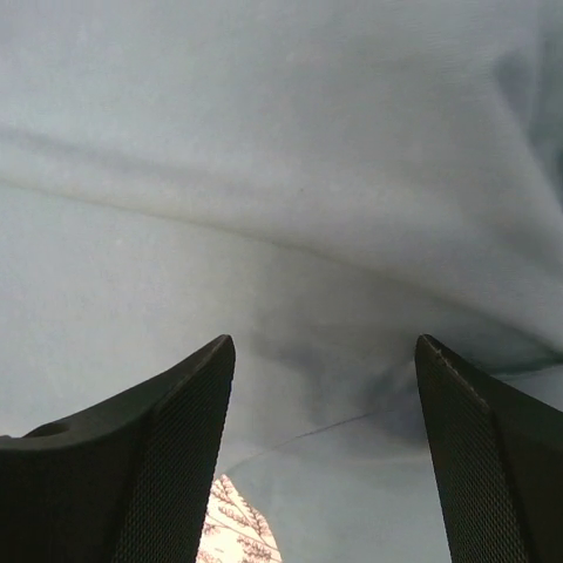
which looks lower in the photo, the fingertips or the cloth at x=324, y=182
the fingertips
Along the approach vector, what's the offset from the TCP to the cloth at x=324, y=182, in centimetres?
3 centimeters
